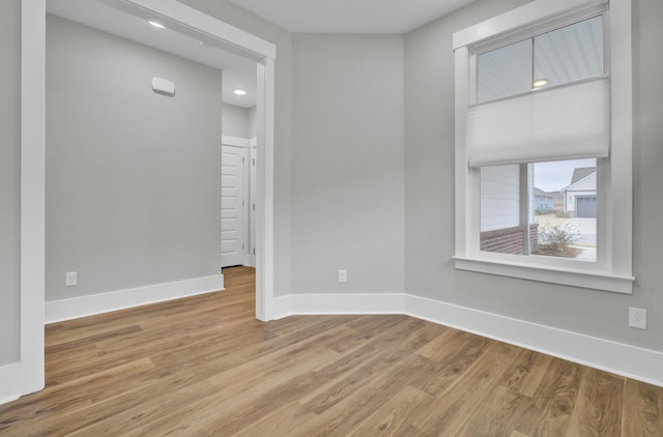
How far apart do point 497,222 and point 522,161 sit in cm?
54

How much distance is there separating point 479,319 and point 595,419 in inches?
41.9

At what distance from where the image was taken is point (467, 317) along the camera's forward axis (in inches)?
107

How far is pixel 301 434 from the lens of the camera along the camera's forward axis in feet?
4.90

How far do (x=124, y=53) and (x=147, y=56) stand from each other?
0.22 meters

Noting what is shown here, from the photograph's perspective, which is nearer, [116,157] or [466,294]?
[466,294]

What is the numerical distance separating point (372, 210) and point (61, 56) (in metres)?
3.15

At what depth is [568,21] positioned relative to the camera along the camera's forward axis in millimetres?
2268

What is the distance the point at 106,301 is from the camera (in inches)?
126

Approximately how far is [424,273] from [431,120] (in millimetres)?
1387

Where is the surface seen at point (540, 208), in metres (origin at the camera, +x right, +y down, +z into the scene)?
(1.59, -0.08, 2.49)

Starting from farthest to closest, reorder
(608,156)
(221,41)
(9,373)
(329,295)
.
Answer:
(329,295) > (221,41) > (608,156) > (9,373)

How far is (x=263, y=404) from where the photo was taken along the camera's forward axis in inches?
67.7

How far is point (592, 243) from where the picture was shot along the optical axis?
7.32ft

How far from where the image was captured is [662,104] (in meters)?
1.89

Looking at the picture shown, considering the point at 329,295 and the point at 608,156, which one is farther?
the point at 329,295

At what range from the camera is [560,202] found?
238cm

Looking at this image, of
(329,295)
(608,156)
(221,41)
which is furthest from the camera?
(329,295)

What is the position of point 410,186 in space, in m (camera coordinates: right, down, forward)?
(0.74, -0.30, 3.07)

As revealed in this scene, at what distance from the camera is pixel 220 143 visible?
13.5ft

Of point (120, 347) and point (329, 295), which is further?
point (329, 295)

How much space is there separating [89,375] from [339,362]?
154 centimetres

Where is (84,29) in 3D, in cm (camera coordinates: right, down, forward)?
(-232, -178, 307)
